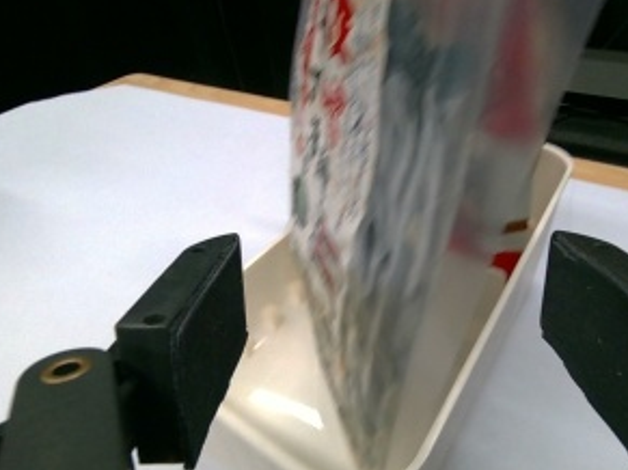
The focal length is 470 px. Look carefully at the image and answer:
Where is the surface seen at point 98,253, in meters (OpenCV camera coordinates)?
(-0.171, 0.015, 0.389)

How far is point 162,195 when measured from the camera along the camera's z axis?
0.45 m

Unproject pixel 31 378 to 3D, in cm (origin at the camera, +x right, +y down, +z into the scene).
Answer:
(-3.7, 1.9, 6.4)

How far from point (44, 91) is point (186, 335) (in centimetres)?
143.4

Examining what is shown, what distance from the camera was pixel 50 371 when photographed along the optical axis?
0.215 feet

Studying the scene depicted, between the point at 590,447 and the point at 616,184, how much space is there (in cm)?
29.4

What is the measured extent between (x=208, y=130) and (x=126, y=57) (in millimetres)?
1108

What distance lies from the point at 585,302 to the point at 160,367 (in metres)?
0.07

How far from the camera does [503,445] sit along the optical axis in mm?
234

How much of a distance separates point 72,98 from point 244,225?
0.43 meters

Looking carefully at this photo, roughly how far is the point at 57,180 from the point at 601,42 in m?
1.80

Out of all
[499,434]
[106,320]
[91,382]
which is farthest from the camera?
[106,320]

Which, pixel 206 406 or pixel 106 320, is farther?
pixel 106 320

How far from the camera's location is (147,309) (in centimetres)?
7.1

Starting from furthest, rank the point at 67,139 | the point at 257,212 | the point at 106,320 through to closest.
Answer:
the point at 67,139, the point at 257,212, the point at 106,320

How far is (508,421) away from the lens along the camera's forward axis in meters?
0.24

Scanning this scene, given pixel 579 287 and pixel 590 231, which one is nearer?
pixel 579 287

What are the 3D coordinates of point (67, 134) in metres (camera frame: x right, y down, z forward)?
(-0.288, -0.119, 0.576)

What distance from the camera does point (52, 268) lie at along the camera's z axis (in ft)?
1.24

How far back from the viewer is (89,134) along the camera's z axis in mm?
571

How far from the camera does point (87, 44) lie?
1.34m

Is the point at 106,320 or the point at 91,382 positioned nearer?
the point at 91,382

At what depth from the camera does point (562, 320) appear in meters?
0.09
